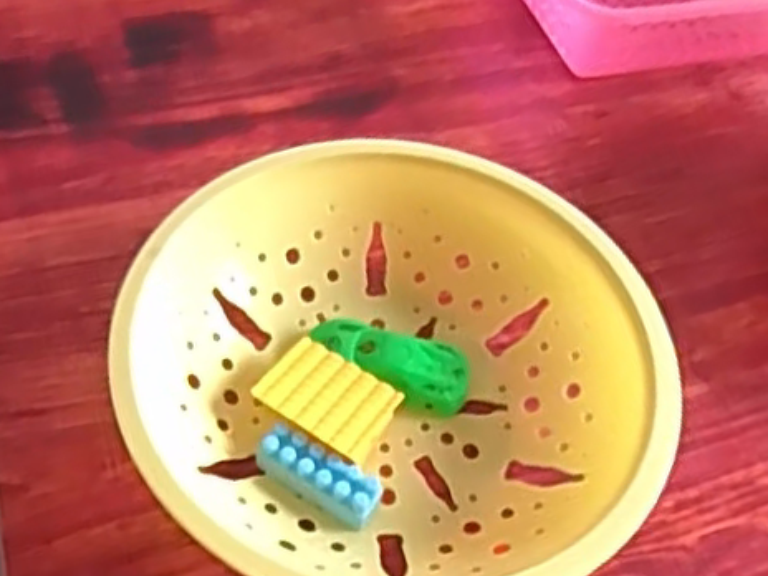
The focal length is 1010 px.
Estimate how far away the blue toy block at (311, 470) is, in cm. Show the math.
Opposite edges: (259, 443), (376, 510)
Real size ≈ 6.3 cm
Size in pixels = √((376 − 259)² + (510 − 443)²) = 135 px
Depth = focal length × real size ÷ size in pixels = 1010 × 6.3 ÷ 135 = 47.1 cm
